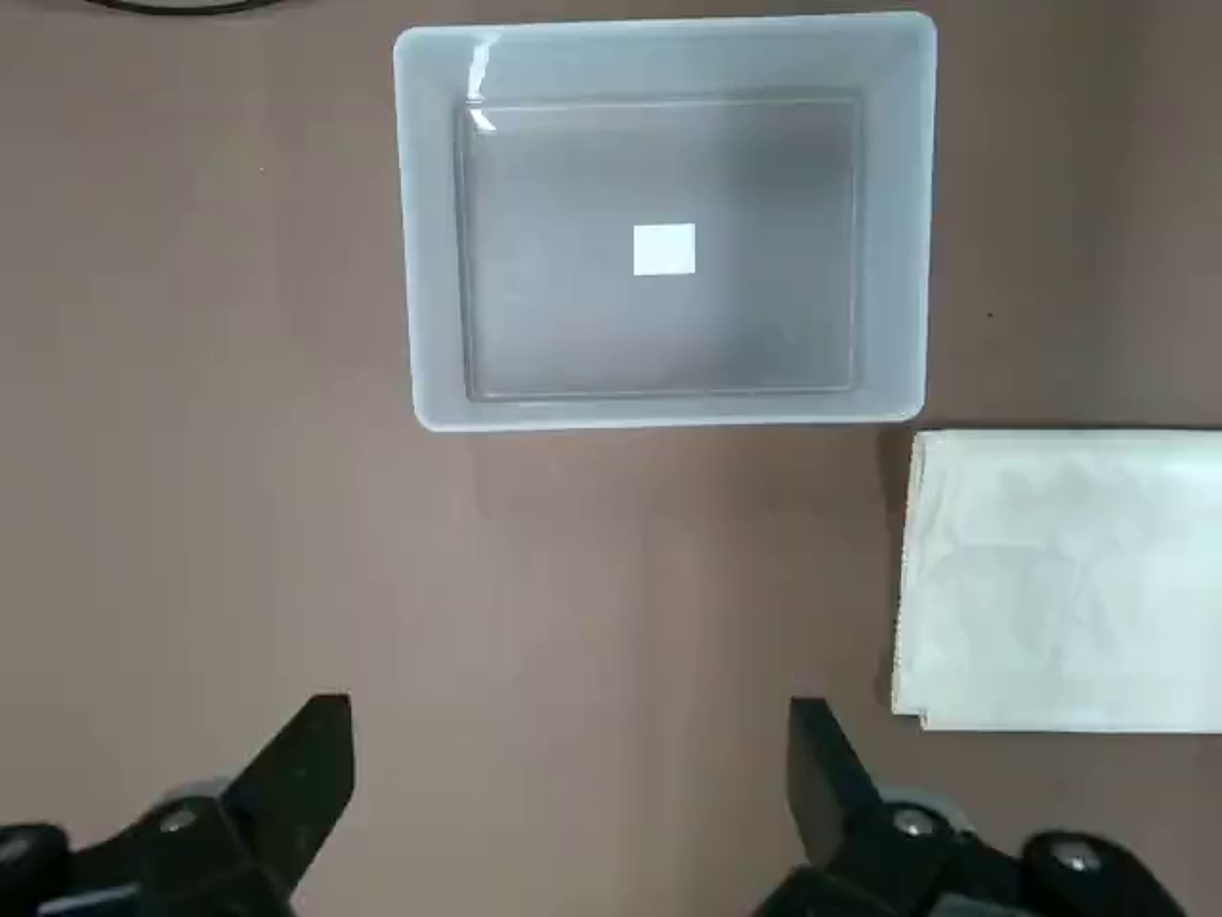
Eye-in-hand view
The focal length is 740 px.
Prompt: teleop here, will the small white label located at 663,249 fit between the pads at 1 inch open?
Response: no

